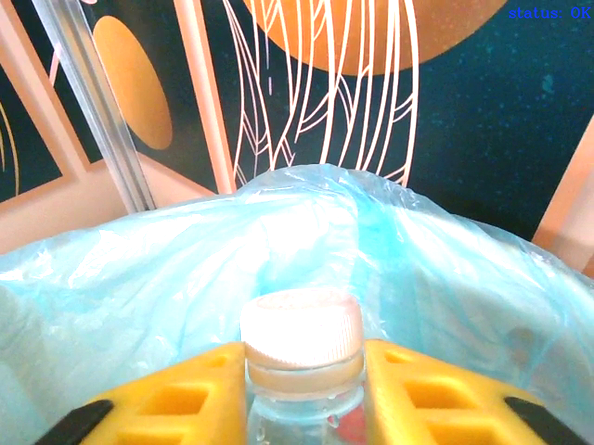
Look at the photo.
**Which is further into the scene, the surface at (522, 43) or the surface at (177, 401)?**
the surface at (522, 43)

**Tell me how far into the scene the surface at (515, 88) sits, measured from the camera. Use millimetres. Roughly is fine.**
197 millimetres

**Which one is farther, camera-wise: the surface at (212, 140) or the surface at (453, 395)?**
the surface at (212, 140)

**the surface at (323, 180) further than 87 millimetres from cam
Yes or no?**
yes

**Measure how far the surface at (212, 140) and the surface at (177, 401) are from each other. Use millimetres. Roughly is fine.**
393 millimetres

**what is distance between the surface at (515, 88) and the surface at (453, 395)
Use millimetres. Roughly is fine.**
189 millimetres

